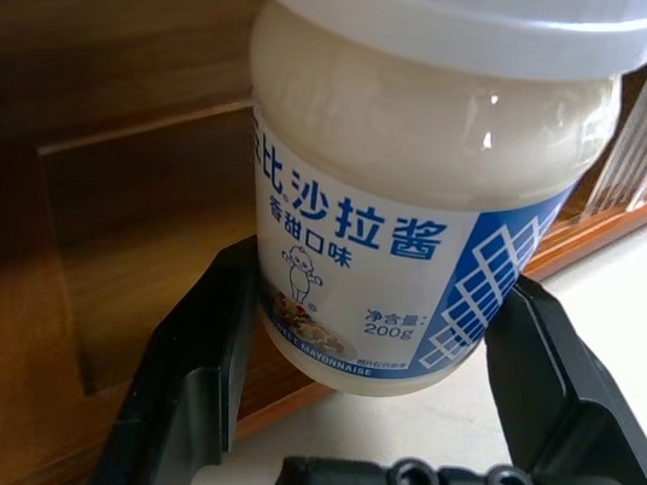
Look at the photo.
Prompt: Verify: the bottle located at (439, 177) has smaller depth from the camera than the spot at pixel (243, 355).
Response: yes

Prompt: What's the difference between how far the spot at pixel (359, 379) is and how far the spot at pixel (291, 117) is from the camera?
Response: ~3.1 cm

Prompt: How far does the camera sit from the spot at pixel (613, 231)?
Response: ~17.2 cm

Prompt: Give the depth of the spot at pixel (283, 121) relative to the camera.
Response: ~6.3 cm

Prompt: please estimate depth for the spot at pixel (415, 264)
Response: ~6.7 cm

Prompt: what is distance between the bottle located at (439, 177) and the spot at pixel (359, 379)
Response: ~5.0 cm

Prompt: I need to know if the spot at pixel (494, 136) is closer than 10 cm to the camera.
Response: yes

